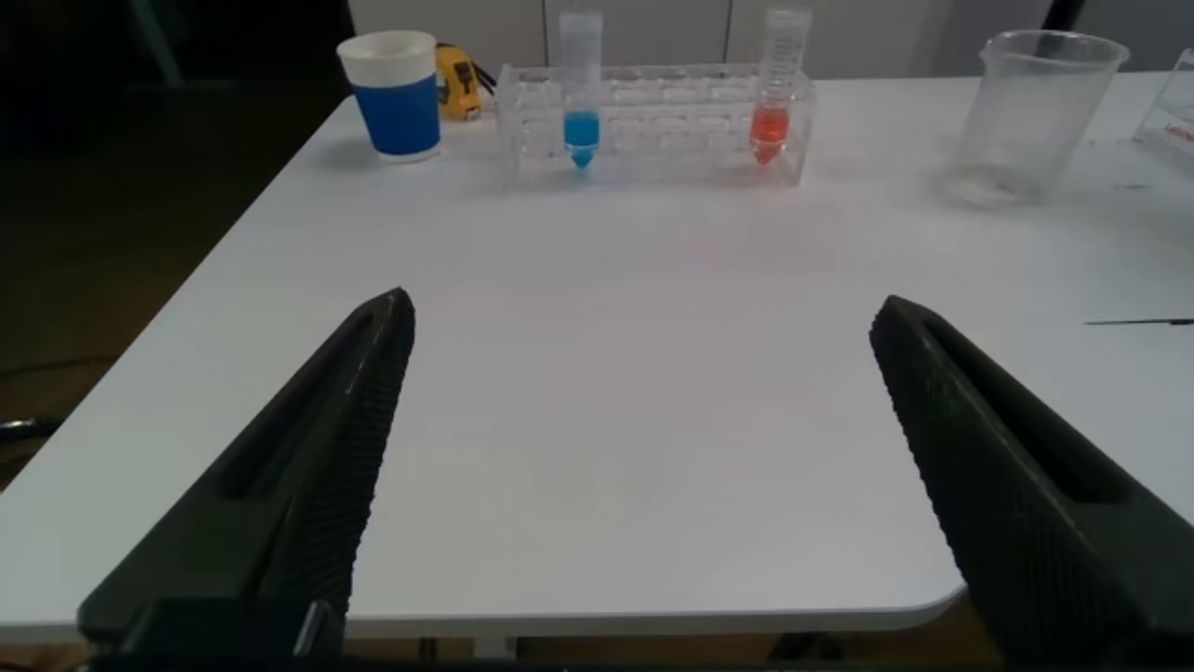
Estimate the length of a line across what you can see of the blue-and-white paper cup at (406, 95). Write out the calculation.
Physical span: about 6.2 cm
Endpoints: (357, 98), (435, 94)
Span in the image = sqrt((435 - 357)^2 + (98 - 94)^2) = 78 px
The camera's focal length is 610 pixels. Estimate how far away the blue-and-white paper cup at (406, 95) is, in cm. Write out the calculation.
Depth = focal length * physical span / span in the image = 610 * 6.2 / 78 = 48.5 cm
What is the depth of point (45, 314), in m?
1.624
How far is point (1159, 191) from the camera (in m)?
0.459
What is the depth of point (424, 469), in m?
0.277
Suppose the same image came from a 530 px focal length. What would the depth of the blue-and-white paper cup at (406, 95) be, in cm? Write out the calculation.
Depth = focal length * physical span / span in the image = 530 * 6.2 / 78 = 42.1 cm
